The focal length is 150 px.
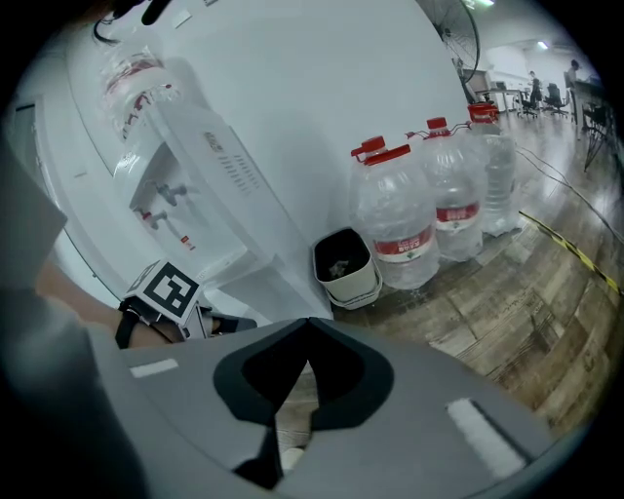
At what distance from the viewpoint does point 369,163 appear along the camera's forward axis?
285 millimetres

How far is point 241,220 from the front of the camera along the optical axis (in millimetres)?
284

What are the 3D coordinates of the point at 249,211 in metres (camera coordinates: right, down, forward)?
(-0.145, -0.080, 0.326)

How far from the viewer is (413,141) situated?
0.355 metres

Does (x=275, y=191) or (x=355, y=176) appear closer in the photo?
(x=355, y=176)

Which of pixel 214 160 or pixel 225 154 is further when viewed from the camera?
pixel 225 154

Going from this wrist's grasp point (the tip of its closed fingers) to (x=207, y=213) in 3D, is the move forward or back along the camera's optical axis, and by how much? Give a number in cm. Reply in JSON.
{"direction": "forward", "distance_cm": 18.1}

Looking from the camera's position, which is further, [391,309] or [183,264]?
[391,309]

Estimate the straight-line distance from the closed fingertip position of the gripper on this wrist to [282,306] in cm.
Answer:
50.3

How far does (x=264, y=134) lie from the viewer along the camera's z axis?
1.377 feet

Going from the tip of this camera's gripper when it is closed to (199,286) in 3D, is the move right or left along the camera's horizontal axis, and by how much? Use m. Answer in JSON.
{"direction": "left", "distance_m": 0.137}

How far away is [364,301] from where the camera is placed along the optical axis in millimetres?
507

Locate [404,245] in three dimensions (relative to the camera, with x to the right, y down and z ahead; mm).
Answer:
(267, -1, 385)

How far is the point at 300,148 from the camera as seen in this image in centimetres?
45.8

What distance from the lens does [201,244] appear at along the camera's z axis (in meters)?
0.333

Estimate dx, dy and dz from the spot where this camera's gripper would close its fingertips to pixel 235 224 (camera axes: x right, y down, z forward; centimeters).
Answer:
(-14.5, -9.5, 17.1)

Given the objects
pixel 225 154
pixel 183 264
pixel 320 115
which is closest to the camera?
pixel 225 154

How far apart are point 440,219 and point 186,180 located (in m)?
0.717

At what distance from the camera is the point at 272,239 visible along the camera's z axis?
378 millimetres

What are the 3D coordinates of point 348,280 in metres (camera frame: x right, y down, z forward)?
(0.111, 0.104, 0.428)

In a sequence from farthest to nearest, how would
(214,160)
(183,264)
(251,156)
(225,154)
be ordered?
1. (251,156)
2. (183,264)
3. (225,154)
4. (214,160)

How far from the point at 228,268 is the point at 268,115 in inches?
19.33

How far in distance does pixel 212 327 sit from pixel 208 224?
0.241m

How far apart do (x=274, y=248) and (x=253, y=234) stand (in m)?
0.073

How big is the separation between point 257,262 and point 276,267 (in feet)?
0.223

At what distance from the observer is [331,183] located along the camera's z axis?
0.526 m

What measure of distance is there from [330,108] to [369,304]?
0.722m
